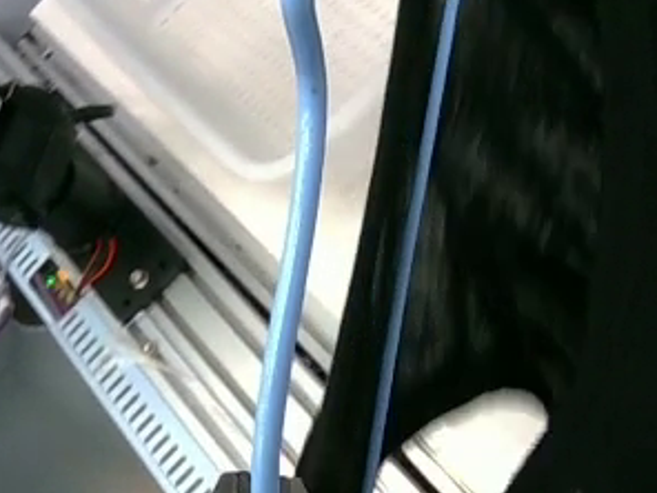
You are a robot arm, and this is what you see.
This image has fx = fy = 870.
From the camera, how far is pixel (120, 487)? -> roughly 59.2 centimetres
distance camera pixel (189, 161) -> roughly 69.6 centimetres
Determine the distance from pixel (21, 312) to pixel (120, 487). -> roughly 19.0 centimetres
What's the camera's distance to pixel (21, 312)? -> roughly 69.8 centimetres
